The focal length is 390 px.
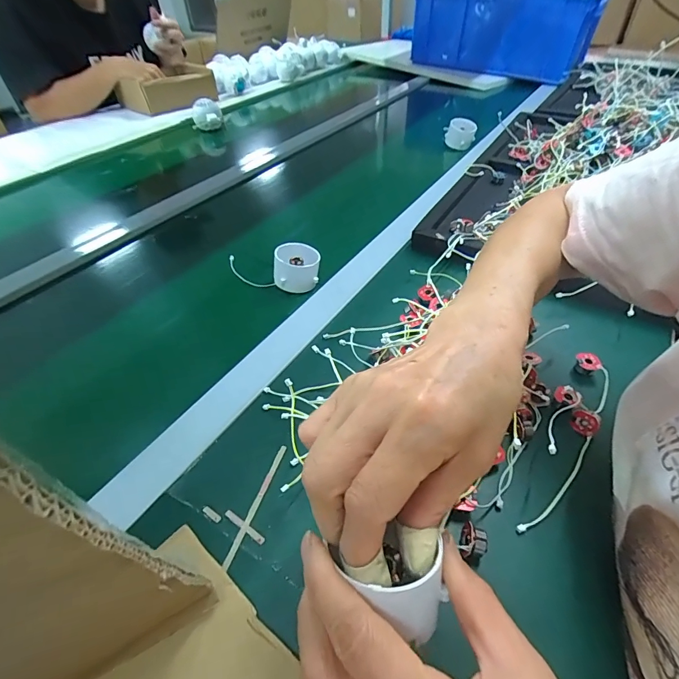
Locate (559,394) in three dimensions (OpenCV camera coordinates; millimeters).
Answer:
(182, 45, 320)

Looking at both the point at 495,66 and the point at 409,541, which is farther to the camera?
the point at 495,66

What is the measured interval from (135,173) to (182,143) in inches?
7.78

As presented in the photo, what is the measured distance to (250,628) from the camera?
0.694 ft

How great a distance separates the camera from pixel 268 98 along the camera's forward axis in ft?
3.686

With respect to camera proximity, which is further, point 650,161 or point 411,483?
point 650,161

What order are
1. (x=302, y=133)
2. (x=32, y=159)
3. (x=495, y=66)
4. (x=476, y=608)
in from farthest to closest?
(x=495, y=66), (x=32, y=159), (x=302, y=133), (x=476, y=608)

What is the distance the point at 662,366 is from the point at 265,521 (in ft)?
0.812

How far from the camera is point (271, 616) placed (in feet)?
0.716

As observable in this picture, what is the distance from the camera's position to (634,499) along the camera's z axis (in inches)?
7.62

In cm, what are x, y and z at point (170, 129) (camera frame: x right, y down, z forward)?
(-38.9, -48.4, 89.0)

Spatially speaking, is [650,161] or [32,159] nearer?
[650,161]

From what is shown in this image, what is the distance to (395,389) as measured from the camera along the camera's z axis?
5.97 inches

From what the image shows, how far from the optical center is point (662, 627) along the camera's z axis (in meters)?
0.162

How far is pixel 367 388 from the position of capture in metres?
0.161

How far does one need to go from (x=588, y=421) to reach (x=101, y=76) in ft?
4.185

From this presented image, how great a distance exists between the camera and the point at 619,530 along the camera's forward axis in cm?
20.9

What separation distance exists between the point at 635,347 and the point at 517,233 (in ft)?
0.720

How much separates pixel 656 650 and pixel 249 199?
2.432 ft

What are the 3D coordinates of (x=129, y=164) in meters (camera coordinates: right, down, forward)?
(-0.429, -0.357, 0.788)

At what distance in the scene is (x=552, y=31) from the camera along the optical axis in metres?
1.012

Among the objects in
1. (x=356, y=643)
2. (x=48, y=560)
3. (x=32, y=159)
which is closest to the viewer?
(x=356, y=643)

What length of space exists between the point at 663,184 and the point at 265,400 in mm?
298
